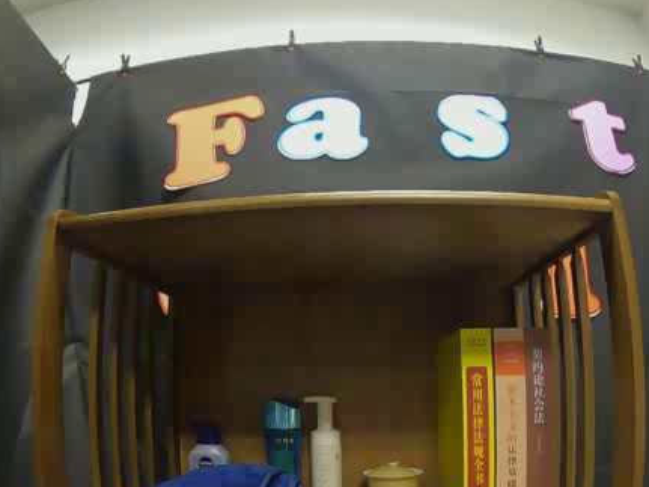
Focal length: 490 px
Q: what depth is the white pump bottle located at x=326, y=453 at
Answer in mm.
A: 635
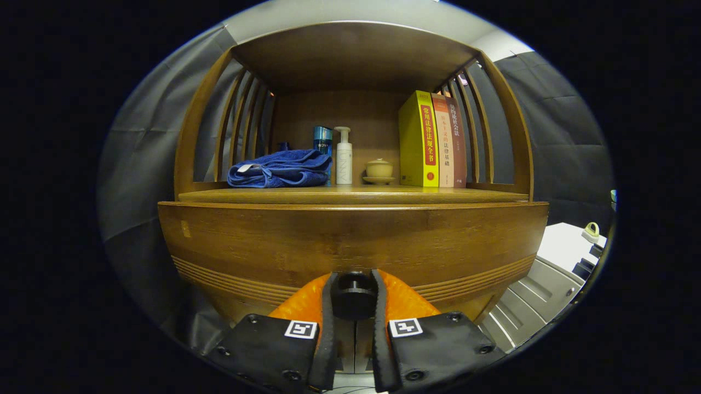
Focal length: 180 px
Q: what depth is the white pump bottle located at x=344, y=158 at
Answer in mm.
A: 476
